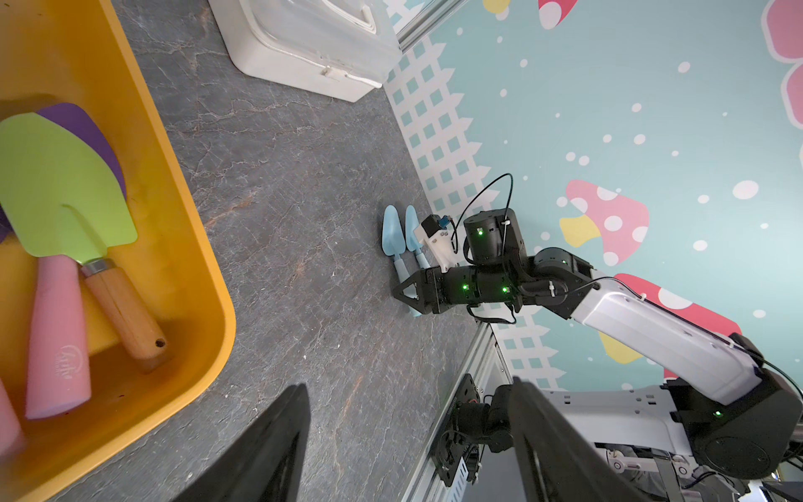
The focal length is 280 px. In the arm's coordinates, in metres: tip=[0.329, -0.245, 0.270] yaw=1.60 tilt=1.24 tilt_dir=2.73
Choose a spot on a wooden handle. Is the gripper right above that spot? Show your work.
Wooden handle: pixel (110, 285)
Spot straight below the gripper: (166, 419)
Offset right in the image ≈ -0.074 m
Offset up in the image ≈ 0.079 m
Image right, in the arm's axes = (cos(yaw), sin(yaw)) = (cos(1.60), sin(1.60)) = (-0.029, 1.000)
Image up, in the arm's axes = (-sin(yaw), cos(yaw)) = (-1.000, -0.029)
Move = offset right × image right + offset up × image up = -0.074 × (-0.029, 1.000) + 0.079 × (-1.000, -0.029) = (-0.077, -0.076) m
Target = tip + move = (0.329, -0.245) + (-0.077, -0.076) = (0.252, -0.321) m
Distance to move = √((-0.077)² + (-0.076)²) = 0.108 m
Lined up (within 0.02 m)? 0.108 ≥ 0.02, so no
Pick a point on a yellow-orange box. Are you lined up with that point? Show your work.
Yellow-orange box: pixel (174, 283)
Spot straight below the gripper: (166, 419)
Offset right in the image ≈ -0.036 m, ignoring height (the point only appears right of the landing spot because of the viewpoint)
Offset up in the image ≈ 0.096 m
Image right, in the arm's axes = (cos(yaw), sin(yaw)) = (cos(1.60), sin(1.60)) = (-0.029, 1.000)
Image up, in the arm's axes = (-sin(yaw), cos(yaw)) = (-1.000, -0.029)
Move = offset right × image right + offset up × image up = -0.036 × (-0.029, 1.000) + 0.096 × (-1.000, -0.029) = (-0.095, -0.039) m
Target = tip + move = (0.329, -0.245) + (-0.095, -0.039) = (0.234, -0.284) m
Distance to move = √((-0.095)² + (-0.039)²) = 0.103 m
Lined up (within 0.02 m)? 0.103 ≥ 0.02, so no
